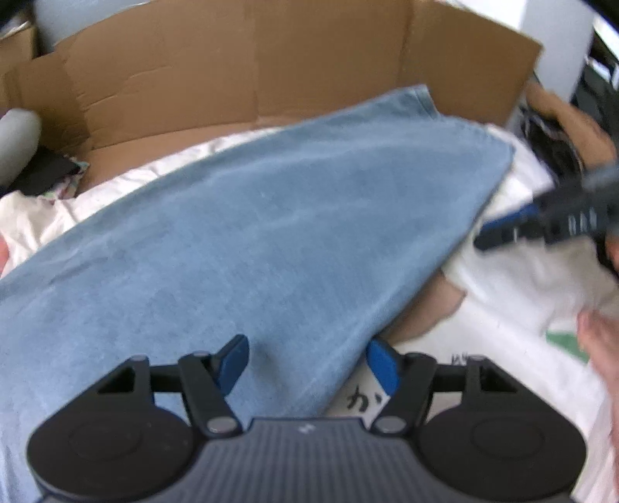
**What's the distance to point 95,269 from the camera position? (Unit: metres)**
0.171 metres

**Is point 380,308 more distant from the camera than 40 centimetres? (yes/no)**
No

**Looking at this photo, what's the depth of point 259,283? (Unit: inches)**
7.1 inches

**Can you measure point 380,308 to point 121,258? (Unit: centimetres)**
18.2 centimetres

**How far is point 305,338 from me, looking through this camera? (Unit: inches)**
6.0 inches

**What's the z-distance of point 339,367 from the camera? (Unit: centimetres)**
13.7 centimetres

